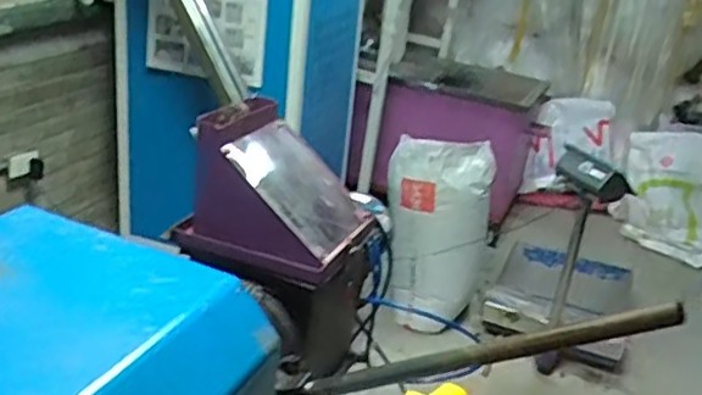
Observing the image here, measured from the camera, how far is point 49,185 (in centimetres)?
262.1

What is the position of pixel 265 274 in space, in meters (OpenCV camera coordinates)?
(-0.136, 0.122, 1.162)

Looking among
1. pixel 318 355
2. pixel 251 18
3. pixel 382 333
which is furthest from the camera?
pixel 382 333

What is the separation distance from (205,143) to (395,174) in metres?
1.463

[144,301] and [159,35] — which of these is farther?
[159,35]

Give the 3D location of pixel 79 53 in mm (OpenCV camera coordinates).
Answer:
(-919, -489, 2487)

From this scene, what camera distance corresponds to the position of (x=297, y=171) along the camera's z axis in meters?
1.262

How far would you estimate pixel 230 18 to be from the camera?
7.674 ft

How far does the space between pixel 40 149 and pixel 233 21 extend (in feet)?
2.737

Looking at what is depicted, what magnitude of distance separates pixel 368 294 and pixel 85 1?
60.55 inches

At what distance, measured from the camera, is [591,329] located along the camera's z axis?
33.00 inches

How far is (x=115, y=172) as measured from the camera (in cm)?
274.6

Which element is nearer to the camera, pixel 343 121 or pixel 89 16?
pixel 89 16

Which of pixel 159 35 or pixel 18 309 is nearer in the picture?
pixel 18 309

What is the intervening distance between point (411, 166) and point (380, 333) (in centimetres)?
64.5

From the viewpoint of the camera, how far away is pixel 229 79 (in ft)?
7.236

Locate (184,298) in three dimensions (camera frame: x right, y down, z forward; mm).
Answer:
(-169, 102, 745)

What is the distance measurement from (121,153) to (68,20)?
20.71 inches

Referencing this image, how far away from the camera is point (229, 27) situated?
237.8 centimetres

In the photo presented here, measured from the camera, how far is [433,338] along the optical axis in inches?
103.23

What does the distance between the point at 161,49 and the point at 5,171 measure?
26.05 inches

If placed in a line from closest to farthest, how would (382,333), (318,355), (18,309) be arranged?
(18,309) < (318,355) < (382,333)

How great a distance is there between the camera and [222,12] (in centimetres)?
234.8
